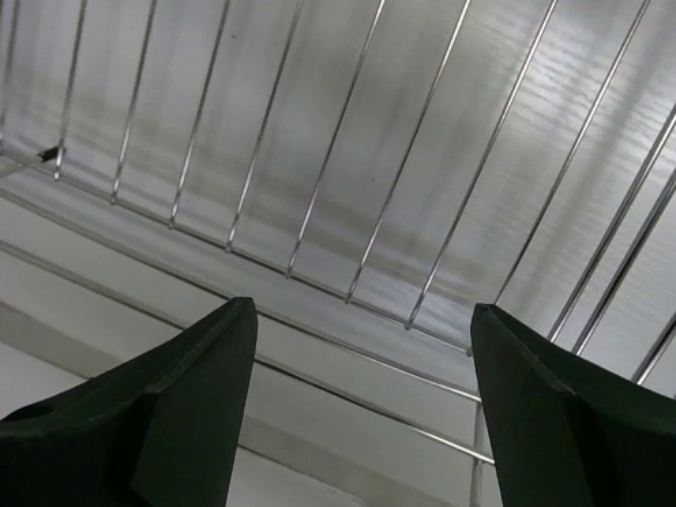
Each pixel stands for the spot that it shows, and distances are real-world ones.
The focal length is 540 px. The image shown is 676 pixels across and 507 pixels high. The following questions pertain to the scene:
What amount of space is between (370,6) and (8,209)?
22.3 cm

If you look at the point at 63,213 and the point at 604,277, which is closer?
the point at 604,277

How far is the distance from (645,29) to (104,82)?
0.800ft

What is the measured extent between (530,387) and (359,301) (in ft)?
0.568

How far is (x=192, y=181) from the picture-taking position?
26.9 cm

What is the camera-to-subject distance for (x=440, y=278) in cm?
25.5

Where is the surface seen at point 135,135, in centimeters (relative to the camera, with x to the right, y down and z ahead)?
(-10.0, -5.8, 26.9)

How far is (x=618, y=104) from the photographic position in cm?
21.3

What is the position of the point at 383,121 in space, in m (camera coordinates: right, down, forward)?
(0.021, -0.059, 0.238)

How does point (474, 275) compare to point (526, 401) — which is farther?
point (474, 275)

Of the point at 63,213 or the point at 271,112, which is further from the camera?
the point at 63,213

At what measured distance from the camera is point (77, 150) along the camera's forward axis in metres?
0.280

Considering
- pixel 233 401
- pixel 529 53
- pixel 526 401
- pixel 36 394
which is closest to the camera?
pixel 526 401

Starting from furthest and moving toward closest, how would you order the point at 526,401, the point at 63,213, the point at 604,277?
the point at 63,213
the point at 604,277
the point at 526,401

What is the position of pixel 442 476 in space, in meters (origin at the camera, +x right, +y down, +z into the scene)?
(0.057, 0.121, 0.290)

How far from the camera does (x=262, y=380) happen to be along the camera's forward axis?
297 mm

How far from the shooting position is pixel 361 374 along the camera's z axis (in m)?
0.281

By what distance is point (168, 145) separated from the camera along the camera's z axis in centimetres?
26.6

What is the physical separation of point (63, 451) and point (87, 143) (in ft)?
0.820

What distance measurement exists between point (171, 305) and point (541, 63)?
220 mm

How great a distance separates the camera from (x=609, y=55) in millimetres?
208

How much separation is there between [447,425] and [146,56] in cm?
23.6

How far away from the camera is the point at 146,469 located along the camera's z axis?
0.081m
